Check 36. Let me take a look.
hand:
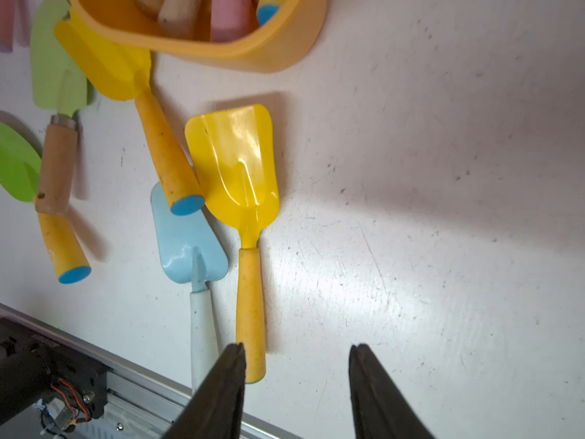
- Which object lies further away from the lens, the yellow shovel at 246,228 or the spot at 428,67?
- the yellow shovel at 246,228
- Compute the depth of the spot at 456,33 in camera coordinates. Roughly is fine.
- 15 cm
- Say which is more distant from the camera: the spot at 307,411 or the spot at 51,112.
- the spot at 51,112
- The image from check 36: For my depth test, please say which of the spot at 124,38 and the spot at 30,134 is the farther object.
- the spot at 30,134
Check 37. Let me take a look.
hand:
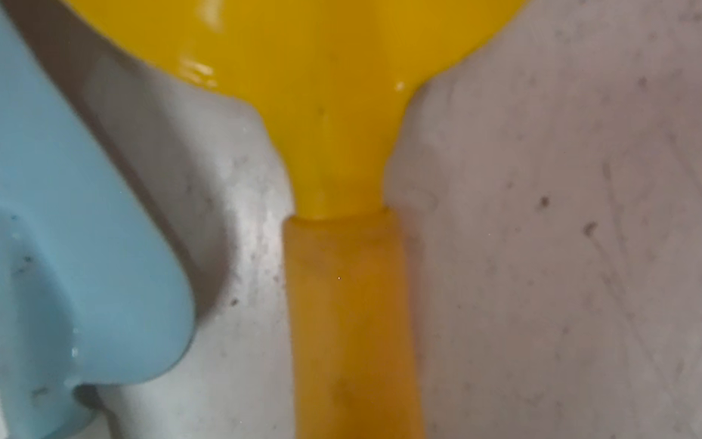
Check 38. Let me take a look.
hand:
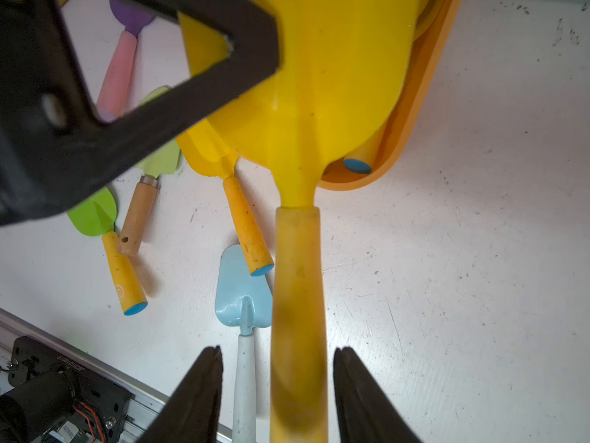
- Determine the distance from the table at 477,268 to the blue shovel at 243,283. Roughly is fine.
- 24 cm
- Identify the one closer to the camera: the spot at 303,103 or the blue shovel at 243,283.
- the spot at 303,103
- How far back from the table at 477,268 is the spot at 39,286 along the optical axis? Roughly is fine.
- 10 cm
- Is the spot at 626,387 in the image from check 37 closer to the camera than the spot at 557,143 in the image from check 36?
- yep
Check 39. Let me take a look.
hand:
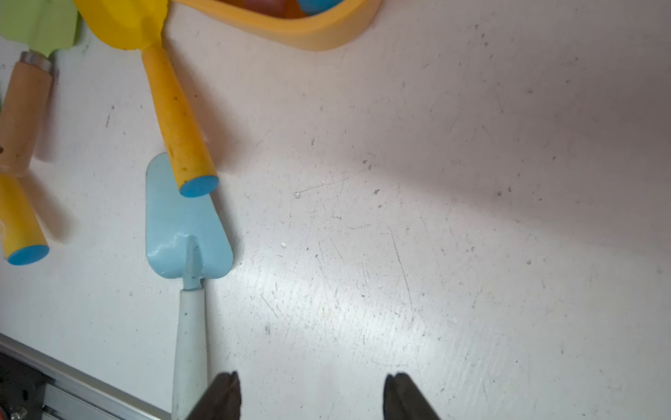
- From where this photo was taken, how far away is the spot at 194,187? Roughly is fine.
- 19 cm
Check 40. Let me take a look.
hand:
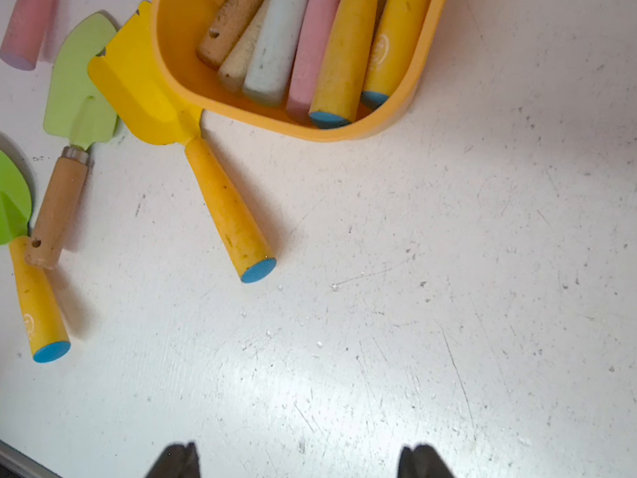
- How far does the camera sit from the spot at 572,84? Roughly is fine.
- 25 cm
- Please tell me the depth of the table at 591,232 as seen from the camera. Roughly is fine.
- 25 cm
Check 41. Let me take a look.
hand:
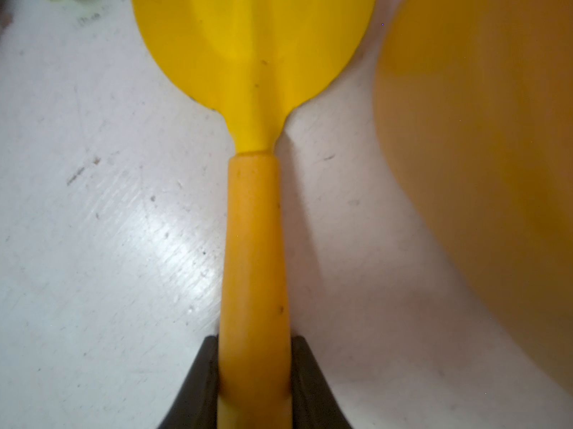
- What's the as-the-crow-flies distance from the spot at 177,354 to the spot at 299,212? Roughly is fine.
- 8 cm
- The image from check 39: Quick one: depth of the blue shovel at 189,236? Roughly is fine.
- 23 cm
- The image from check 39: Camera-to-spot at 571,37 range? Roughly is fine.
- 19 cm
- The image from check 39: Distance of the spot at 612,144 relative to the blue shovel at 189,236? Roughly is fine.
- 28 cm
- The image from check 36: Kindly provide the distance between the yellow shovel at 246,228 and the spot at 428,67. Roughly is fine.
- 17 cm
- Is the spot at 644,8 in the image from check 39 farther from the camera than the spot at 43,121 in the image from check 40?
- nope
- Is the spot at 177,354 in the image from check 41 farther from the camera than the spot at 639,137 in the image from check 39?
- nope
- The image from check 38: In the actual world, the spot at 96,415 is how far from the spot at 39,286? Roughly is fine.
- 19 cm
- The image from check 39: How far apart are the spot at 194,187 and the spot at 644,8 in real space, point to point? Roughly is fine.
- 28 cm
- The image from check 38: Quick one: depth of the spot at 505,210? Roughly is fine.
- 24 cm
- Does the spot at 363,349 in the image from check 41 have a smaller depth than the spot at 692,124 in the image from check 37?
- nope
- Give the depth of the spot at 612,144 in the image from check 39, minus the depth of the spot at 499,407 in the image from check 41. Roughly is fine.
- 9 cm
